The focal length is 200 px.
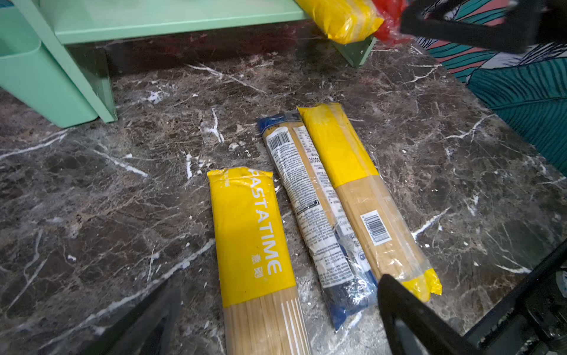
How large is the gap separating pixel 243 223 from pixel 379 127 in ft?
1.036

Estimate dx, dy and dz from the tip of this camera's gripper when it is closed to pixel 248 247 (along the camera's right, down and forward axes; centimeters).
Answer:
(-3.3, 2.9, 12.8)

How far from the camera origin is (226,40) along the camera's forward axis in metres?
0.442

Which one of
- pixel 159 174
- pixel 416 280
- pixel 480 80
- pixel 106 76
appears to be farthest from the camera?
pixel 480 80

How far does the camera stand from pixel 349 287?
215 mm

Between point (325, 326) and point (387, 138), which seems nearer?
point (325, 326)

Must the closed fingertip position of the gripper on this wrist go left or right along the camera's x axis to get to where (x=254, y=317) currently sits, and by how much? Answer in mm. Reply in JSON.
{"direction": "left", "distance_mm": 22}

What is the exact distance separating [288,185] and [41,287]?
28.0 centimetres

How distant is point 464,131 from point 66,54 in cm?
65.6

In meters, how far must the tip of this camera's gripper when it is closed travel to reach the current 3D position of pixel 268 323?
0.130

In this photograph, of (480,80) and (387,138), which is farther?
(480,80)

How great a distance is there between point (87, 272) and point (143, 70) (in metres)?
0.312

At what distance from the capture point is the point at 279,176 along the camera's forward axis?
0.296 m

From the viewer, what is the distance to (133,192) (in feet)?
0.849

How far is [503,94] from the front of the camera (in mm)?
508

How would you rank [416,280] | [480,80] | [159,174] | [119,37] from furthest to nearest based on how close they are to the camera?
1. [480,80]
2. [159,174]
3. [416,280]
4. [119,37]

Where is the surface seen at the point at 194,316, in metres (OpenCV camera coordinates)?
(-0.088, 0.143, 0.210)

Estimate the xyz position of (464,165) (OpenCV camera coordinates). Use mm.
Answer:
(354, -10, 377)

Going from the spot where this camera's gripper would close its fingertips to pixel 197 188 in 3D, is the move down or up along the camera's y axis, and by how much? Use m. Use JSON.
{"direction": "up", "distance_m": 0.029}

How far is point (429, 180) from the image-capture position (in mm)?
346

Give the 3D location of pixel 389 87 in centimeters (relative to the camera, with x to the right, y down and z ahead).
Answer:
(25.5, -17.8, 45.6)

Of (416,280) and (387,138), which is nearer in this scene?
(416,280)

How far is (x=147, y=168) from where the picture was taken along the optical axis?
0.277 meters

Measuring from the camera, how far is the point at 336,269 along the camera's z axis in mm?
222

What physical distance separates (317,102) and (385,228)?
247 millimetres

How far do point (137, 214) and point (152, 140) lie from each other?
0.108 metres

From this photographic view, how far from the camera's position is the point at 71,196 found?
244 millimetres
